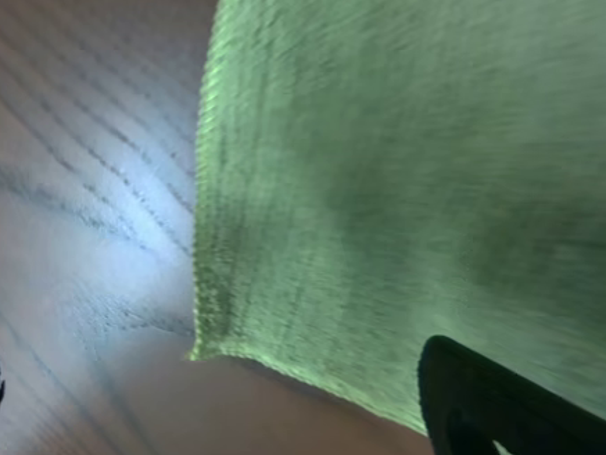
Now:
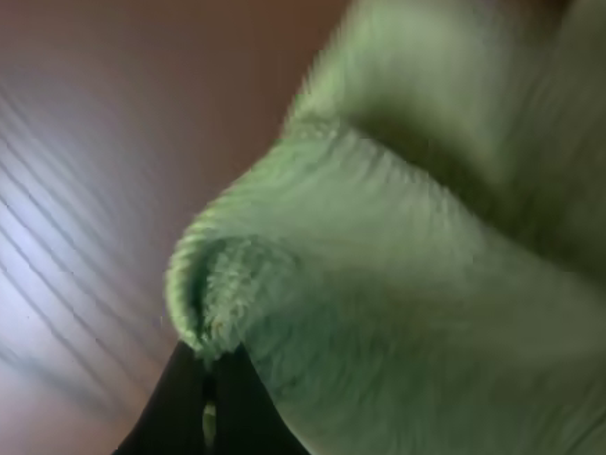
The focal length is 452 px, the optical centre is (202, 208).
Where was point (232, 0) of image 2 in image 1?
out of view
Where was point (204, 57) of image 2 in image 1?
out of view
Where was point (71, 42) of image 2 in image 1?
out of view
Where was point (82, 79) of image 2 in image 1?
out of view
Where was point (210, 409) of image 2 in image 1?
on the gripper
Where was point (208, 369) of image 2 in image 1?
on the gripper
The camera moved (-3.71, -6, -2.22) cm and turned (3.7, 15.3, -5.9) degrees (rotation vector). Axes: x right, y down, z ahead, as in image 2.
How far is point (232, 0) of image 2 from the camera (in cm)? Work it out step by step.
In image 1: out of view, so can't triangulate
Estimated depth: about 14.1 cm
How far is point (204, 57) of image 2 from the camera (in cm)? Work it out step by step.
In image 1: out of view, so can't triangulate
Estimated depth: about 14.4 cm
